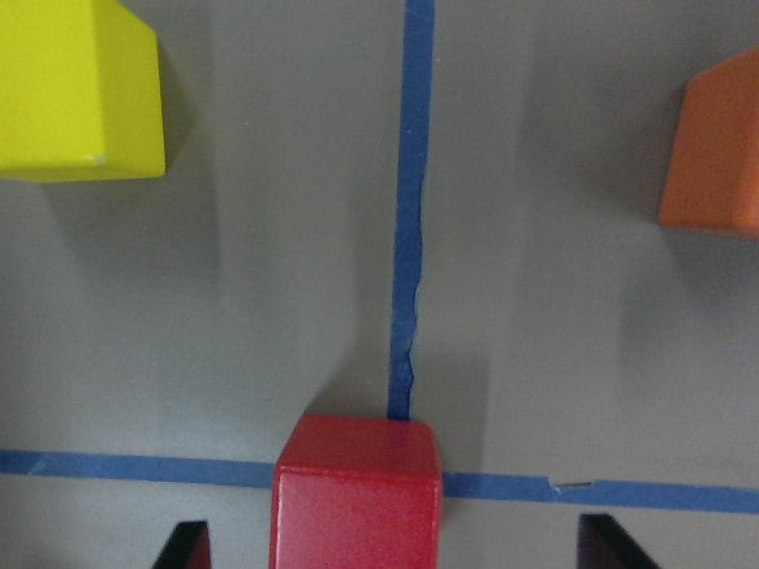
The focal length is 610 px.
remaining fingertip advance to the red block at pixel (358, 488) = 16 millimeters
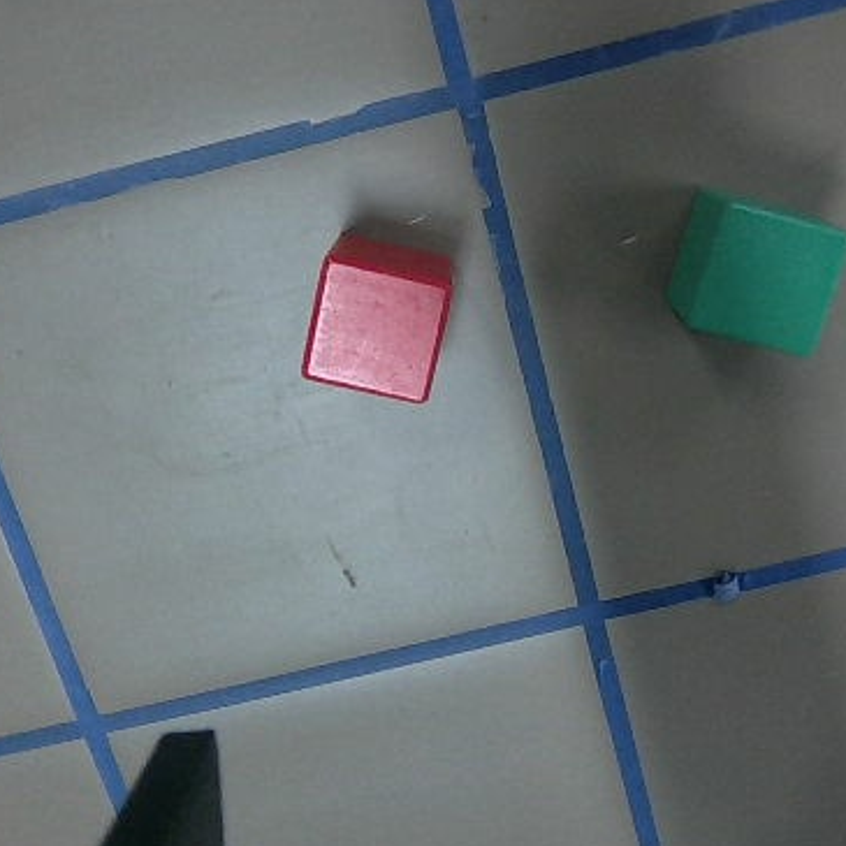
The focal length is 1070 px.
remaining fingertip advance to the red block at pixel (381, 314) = 246 millimeters
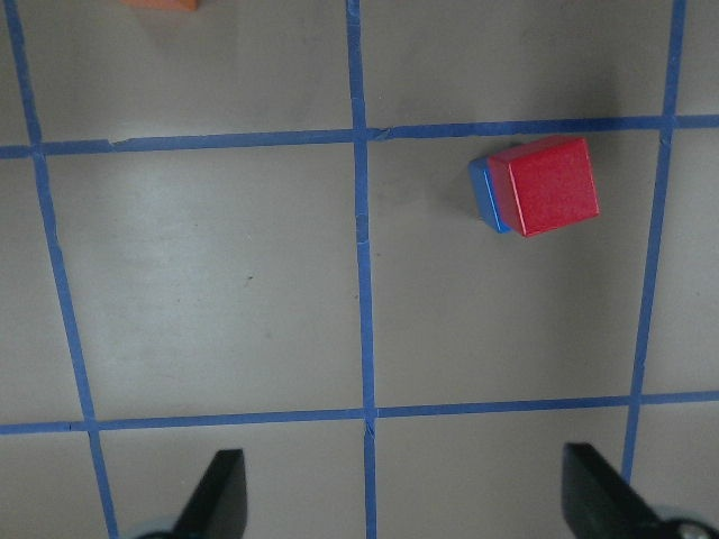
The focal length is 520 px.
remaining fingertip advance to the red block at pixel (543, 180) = 179 millimeters
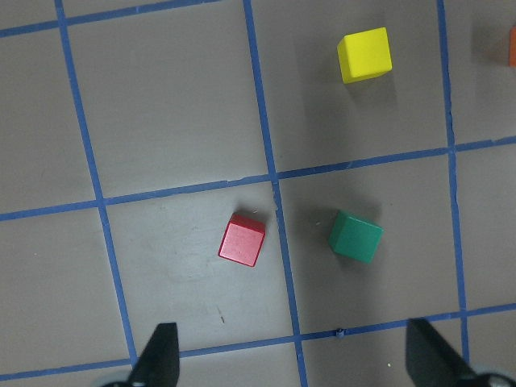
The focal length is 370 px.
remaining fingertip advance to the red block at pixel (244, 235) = 308 millimeters
